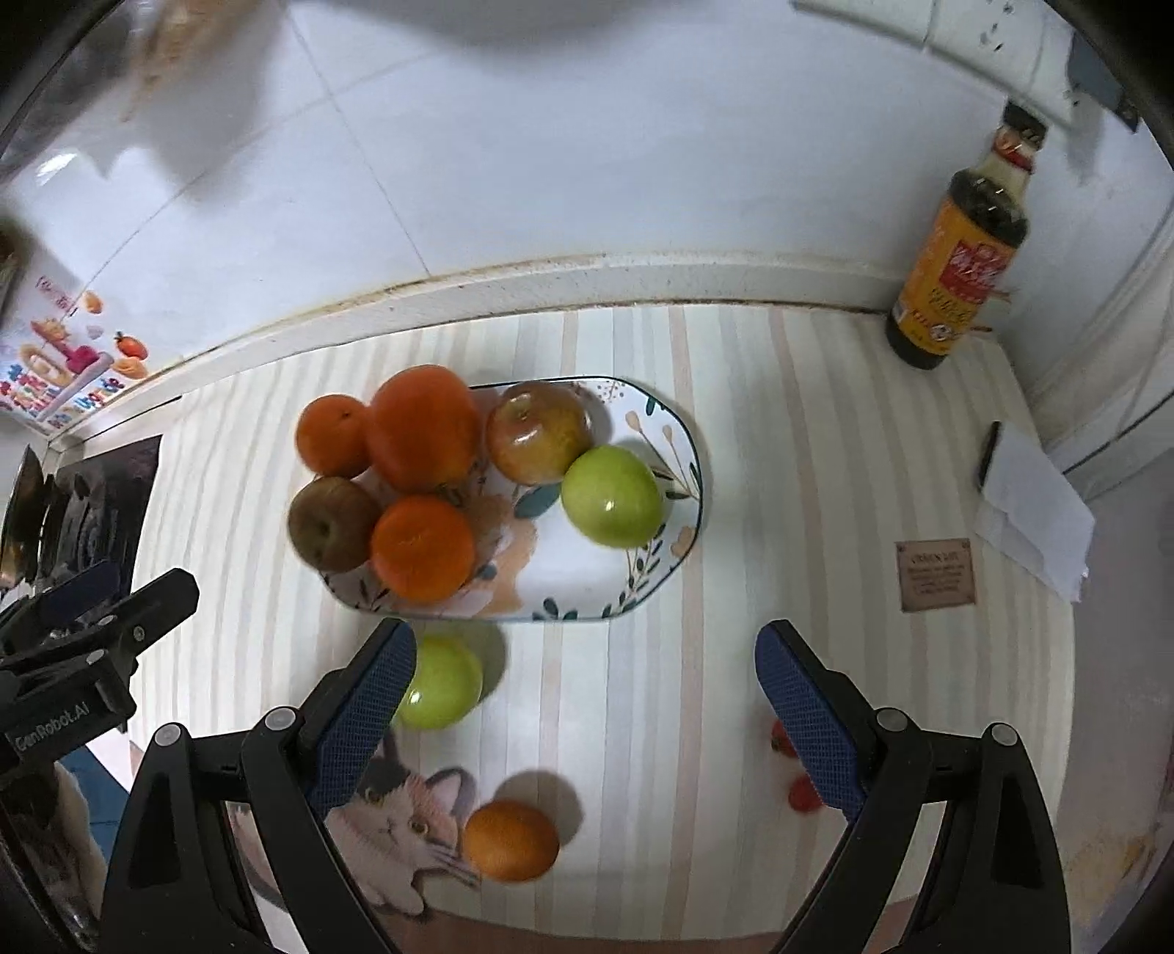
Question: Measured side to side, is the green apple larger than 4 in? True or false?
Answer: false

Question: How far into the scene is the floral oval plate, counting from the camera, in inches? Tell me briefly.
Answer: 9.9 in or so.

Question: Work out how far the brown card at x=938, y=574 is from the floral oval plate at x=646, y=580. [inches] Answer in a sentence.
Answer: The distance is about 8.3 in.

